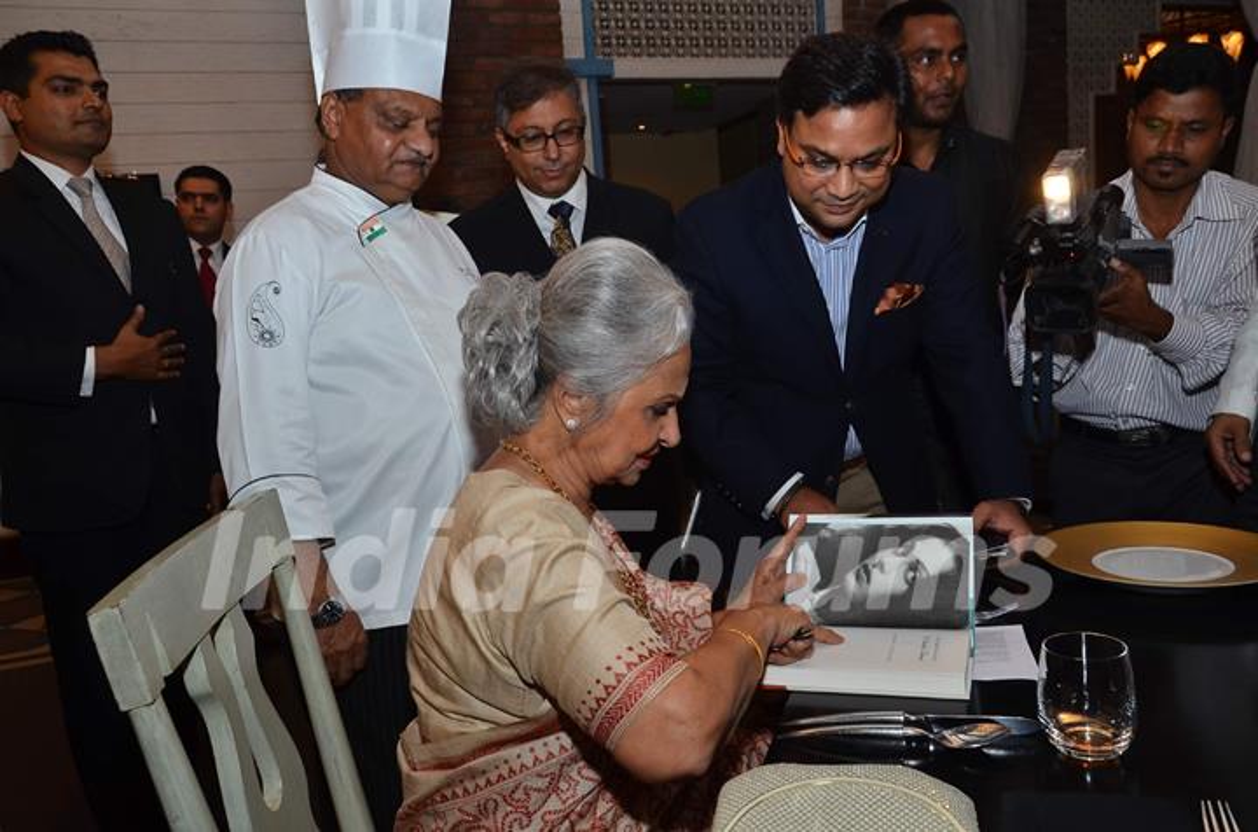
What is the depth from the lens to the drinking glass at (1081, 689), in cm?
97.8
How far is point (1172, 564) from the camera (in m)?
1.414
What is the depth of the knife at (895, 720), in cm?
104.4
